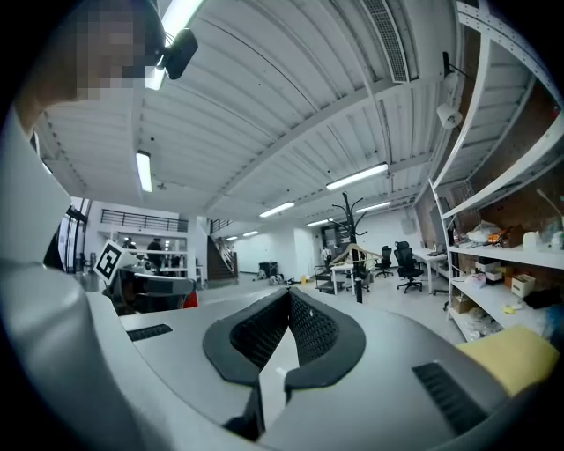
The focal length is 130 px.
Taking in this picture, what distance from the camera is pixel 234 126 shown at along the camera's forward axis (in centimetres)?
149.4

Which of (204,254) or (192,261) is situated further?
(204,254)

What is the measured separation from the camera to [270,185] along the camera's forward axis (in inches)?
123.92

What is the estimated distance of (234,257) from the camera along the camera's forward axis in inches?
238.89

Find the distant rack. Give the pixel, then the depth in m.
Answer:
(358,277), 1.000 m

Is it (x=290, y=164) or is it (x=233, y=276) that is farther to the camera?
(x=233, y=276)

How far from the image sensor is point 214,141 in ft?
5.478

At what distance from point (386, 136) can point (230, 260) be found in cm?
711.8

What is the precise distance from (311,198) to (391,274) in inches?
161.42

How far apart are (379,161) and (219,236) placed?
22.383ft

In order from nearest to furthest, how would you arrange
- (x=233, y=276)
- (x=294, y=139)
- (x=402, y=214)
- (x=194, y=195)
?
(x=294, y=139) < (x=194, y=195) < (x=402, y=214) < (x=233, y=276)

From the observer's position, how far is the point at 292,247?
5.332 metres

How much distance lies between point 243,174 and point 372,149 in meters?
2.463

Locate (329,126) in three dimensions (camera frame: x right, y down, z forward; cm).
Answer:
(60.7, -140.3, 159.5)

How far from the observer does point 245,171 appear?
2.357 meters

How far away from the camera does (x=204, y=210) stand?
3909 millimetres

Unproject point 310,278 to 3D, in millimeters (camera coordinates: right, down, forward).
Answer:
(1031, 2315, 5397)

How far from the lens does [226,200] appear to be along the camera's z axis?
364.7 centimetres
